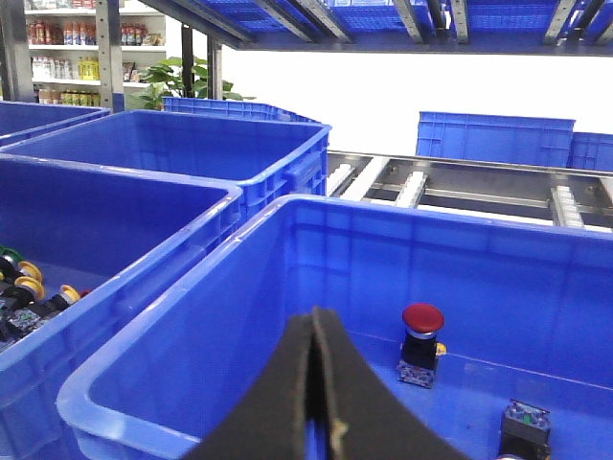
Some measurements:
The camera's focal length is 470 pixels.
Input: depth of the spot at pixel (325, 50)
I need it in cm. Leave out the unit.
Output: 139.3
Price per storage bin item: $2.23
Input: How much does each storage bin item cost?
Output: Each storage bin item costs $2.23.
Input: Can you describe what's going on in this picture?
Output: Several large open bins are grouped together, with a few small dark items lying in the nearest one and more piled in the one to the left. Metal framework runs behind and above them, and shelves of colourful items and a green plant are visible in the background. A dark, blurry shape, probably part of the gripper, pokes up at the bottom of the view.
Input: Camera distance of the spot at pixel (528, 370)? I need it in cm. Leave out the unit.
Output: 45.7
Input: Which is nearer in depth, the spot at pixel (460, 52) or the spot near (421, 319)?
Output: spot near (421, 319)
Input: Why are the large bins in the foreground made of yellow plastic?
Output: They're actually blue, not yellow.
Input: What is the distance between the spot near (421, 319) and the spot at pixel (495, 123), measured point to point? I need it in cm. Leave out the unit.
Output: 75.4
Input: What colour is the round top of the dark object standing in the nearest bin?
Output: Red.
